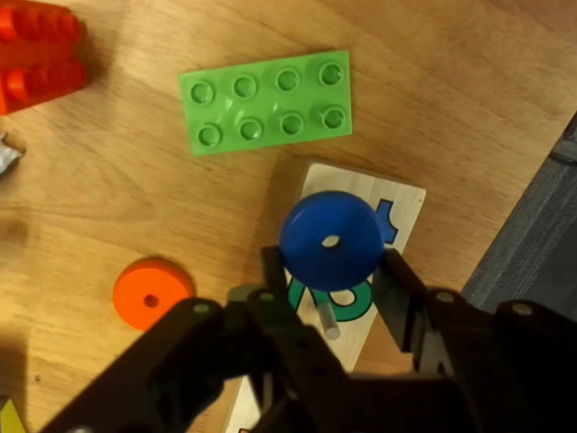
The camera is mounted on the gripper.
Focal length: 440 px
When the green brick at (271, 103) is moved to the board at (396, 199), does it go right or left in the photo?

right

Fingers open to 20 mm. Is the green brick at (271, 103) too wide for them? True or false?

true

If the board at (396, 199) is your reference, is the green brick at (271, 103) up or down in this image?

up

